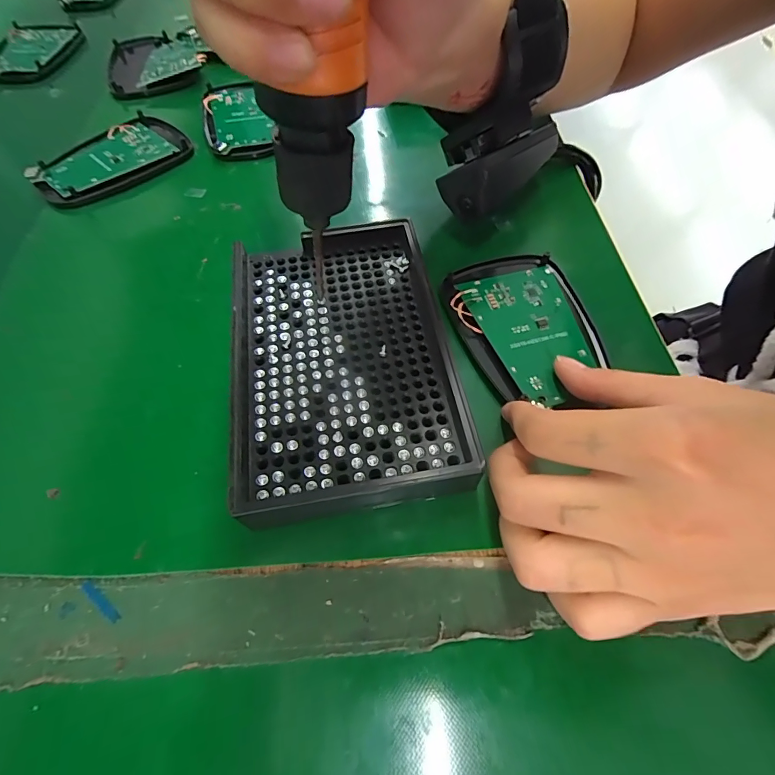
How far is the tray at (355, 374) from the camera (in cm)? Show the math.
Endpoints: (357, 225), (355, 509)
Actual span ≈ 12.8 cm
Span in pixels = sqrt((357 - 355)^2 + (509 - 225)^2) = 284 px
Focal length ≈ 410 px
Depth = focal length * actual span / span in pixels = 410 * 12.8 / 284 = 18.5 cm
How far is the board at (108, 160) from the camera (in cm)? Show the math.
Endpoints: (42, 196), (178, 129)
Actual span ≈ 10.1 cm
Span in pixels = sqrt((178 - 42)^2 + (196 - 129)^2) = 152 px
Depth = focal length * actual span / span in pixels = 410 * 10.1 / 152 = 27.2 cm
